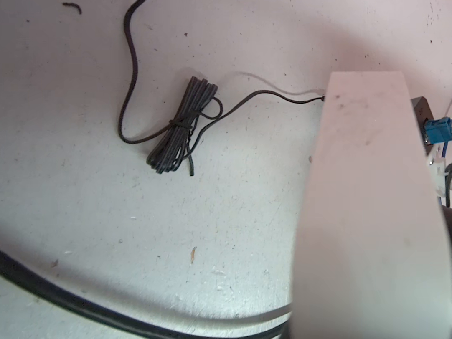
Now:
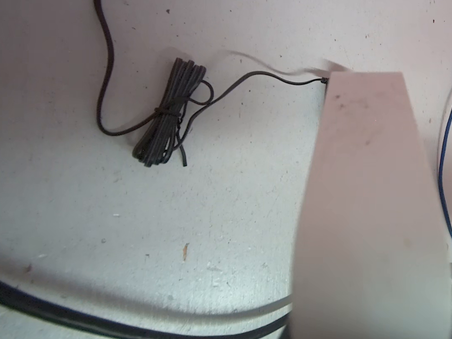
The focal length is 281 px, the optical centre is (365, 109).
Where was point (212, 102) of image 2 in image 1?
[221, 117]
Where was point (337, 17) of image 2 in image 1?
[338, 38]
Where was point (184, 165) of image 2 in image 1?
[192, 173]
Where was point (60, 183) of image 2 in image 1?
[86, 186]
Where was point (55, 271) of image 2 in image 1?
[78, 267]
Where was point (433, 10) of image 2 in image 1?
[431, 31]
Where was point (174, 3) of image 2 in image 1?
[191, 27]
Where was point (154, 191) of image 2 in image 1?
[167, 196]
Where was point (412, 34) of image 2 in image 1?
[409, 54]
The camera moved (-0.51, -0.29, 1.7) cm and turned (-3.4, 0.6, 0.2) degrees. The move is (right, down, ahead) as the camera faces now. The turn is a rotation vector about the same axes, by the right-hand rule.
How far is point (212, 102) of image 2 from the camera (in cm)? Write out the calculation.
In image 1: (221, 117)
Lens distortion: small
With the camera's turn undone = (221, 117) rotated by (3.4, -0.6, -0.2) degrees = (217, 101)
Parallax in x = 217 - 212 = 5 px, too small to triangulate
Depth by eye ≈ 19.4 cm
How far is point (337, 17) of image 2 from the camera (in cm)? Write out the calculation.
In image 1: (338, 38)
Lens distortion: small, but non-square pixels can throw off triangulation
Depth by eye ≈ 29.9 cm
